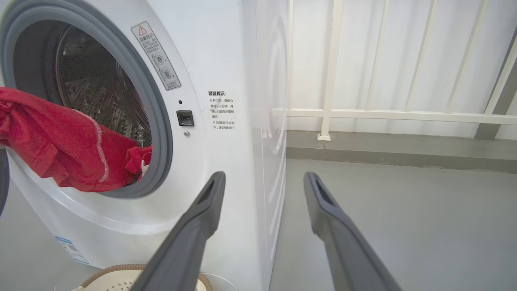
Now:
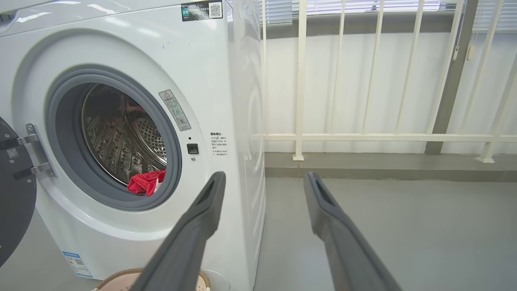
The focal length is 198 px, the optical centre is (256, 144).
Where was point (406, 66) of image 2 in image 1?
[468, 26]
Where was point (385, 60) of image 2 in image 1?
[442, 18]
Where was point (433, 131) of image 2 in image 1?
[494, 111]
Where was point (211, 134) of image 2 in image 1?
[209, 94]
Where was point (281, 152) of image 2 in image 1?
[304, 131]
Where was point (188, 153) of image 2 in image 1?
[180, 125]
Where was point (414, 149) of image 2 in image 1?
[462, 132]
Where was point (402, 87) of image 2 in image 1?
[460, 54]
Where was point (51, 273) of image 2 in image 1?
[51, 254]
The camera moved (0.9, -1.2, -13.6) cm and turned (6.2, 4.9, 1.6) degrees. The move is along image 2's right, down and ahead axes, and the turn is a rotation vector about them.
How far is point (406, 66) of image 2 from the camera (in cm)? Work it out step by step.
Same point in image 1: (468, 26)
Lens distortion: too large to triangulate
Depth by eye ≈ 100.7 cm
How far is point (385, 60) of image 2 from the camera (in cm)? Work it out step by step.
Same point in image 1: (442, 18)
Lens distortion: too large to triangulate
Depth by eye ≈ 101.6 cm
